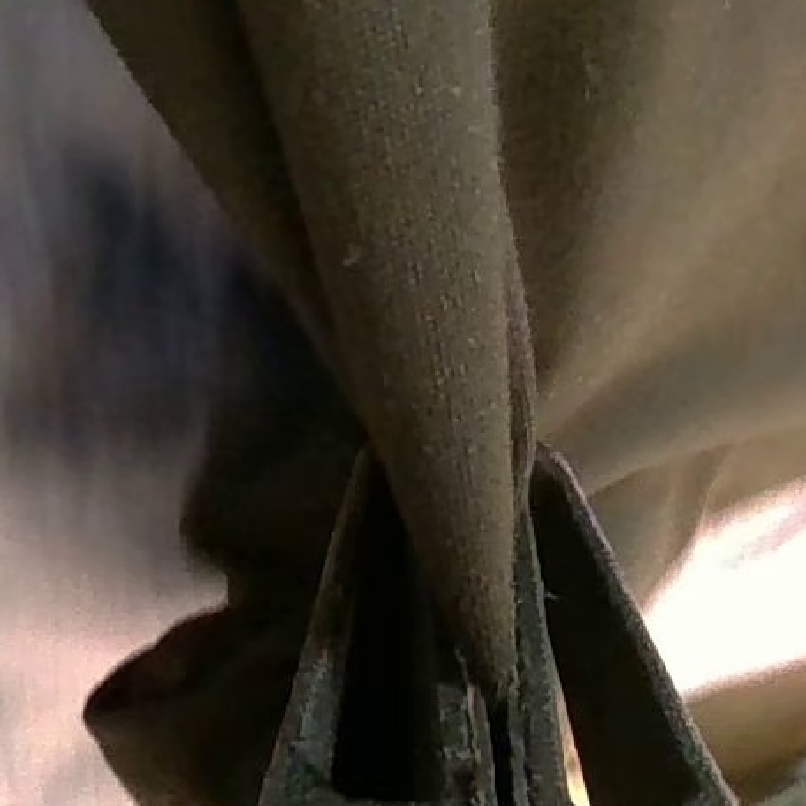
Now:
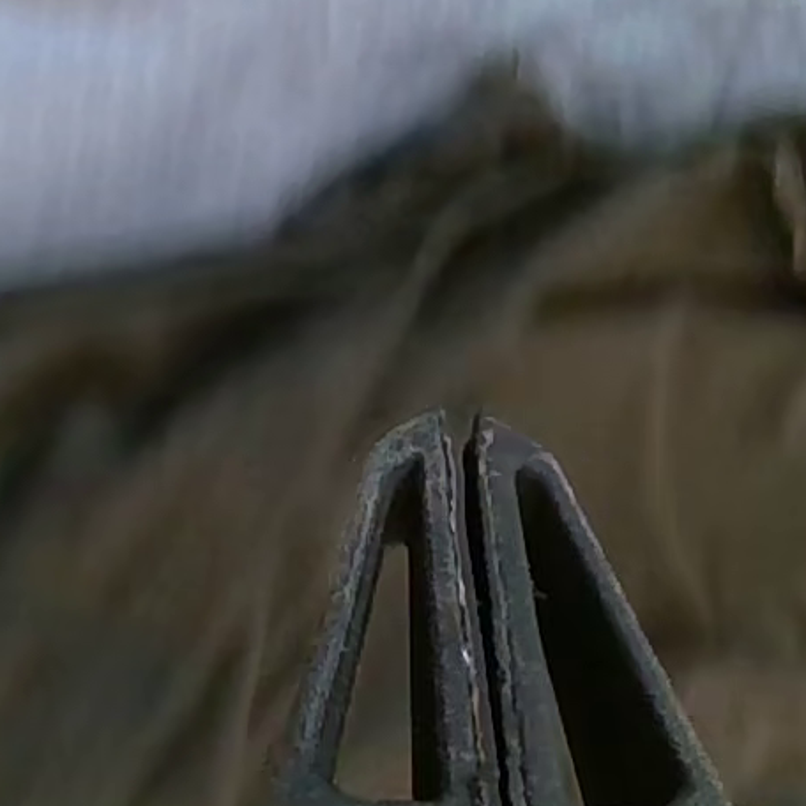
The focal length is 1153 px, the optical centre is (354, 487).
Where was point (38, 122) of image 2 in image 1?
out of view
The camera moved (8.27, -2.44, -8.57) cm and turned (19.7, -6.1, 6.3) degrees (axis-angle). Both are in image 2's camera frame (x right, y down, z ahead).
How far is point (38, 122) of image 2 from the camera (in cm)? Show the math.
In image 1: out of view, so can't triangulate
Estimated depth ~ 19.5 cm
